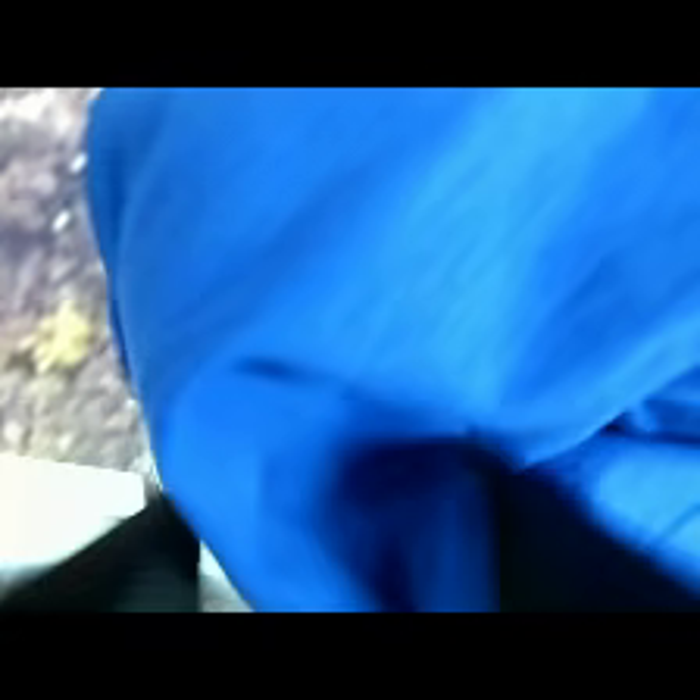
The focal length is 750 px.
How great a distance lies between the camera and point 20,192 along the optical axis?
5.72 inches

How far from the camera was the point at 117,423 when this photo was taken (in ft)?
0.575

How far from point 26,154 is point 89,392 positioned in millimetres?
54

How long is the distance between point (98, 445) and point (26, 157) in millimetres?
68

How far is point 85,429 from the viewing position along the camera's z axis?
0.173 m

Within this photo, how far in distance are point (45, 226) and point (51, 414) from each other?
0.143ft

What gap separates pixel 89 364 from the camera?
16.6 cm

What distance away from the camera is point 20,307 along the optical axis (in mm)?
156

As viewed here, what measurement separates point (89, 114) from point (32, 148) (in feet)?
0.041

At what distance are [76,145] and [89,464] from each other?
0.075 metres

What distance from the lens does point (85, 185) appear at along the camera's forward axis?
14.7 centimetres

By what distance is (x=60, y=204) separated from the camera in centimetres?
14.8

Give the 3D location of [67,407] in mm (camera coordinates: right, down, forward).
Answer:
(-59, 11, 169)

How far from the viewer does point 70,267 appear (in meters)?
0.155

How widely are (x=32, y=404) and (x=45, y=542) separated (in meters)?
0.039

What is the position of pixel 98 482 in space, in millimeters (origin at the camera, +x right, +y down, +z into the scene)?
(-55, 29, 181)

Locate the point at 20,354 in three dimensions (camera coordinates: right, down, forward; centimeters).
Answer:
(-6.5, -0.1, 16.0)

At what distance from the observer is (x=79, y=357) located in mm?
165
